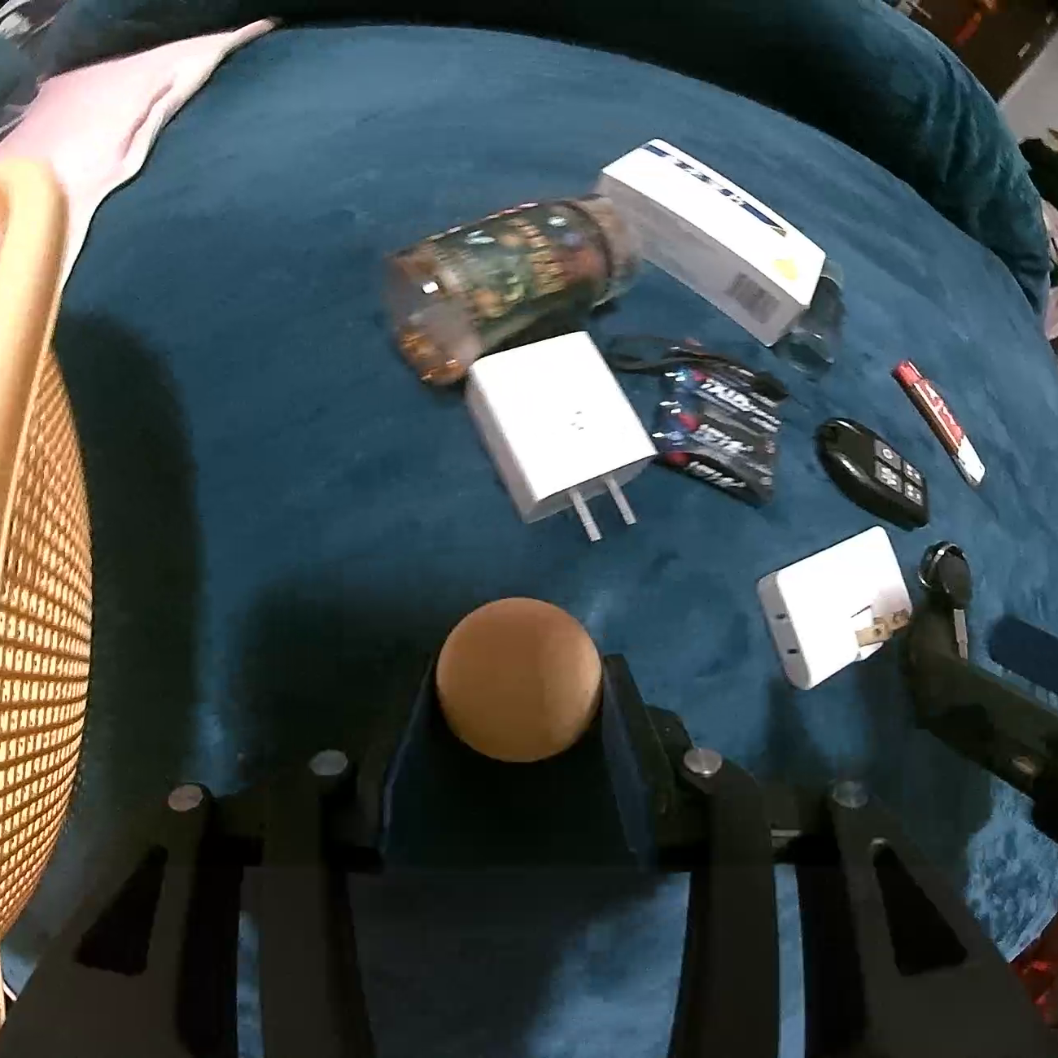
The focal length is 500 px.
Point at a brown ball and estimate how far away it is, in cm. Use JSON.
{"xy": [519, 680], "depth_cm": 10.8}
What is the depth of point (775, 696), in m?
0.146
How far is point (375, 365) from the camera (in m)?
0.155
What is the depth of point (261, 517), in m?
0.133
